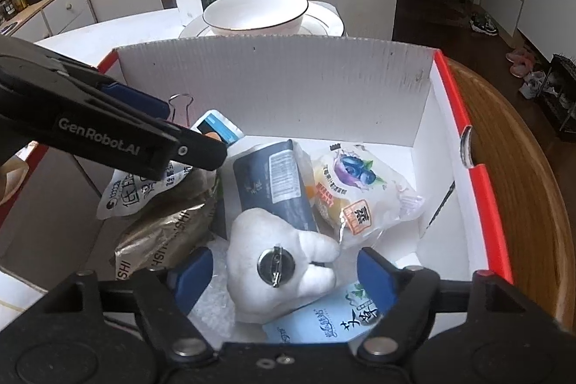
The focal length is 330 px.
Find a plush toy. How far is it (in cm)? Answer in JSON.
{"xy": [281, 267], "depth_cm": 15.3}
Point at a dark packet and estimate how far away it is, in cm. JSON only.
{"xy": [275, 184], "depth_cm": 19.7}
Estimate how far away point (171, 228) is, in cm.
19.0
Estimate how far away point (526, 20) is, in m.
1.622
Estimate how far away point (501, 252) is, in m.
0.116
